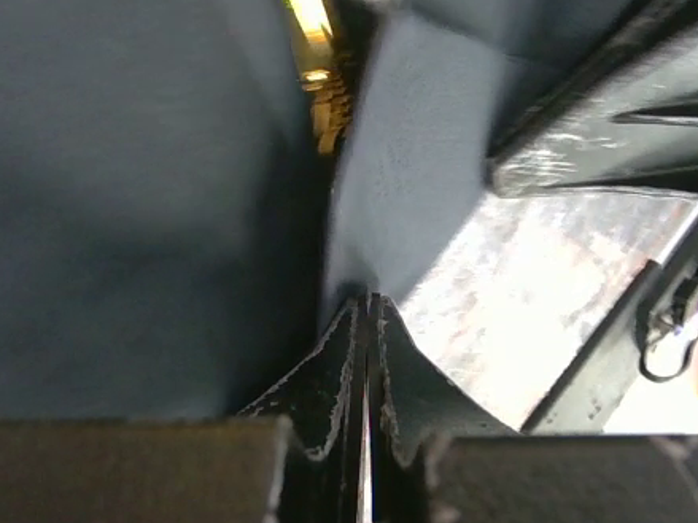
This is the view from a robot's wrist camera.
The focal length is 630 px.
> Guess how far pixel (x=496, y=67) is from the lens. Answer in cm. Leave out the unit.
16
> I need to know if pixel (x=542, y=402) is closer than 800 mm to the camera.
yes
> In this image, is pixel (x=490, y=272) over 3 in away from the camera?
yes
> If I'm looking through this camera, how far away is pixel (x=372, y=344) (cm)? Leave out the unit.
12
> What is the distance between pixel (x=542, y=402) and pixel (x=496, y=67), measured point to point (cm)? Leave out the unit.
21
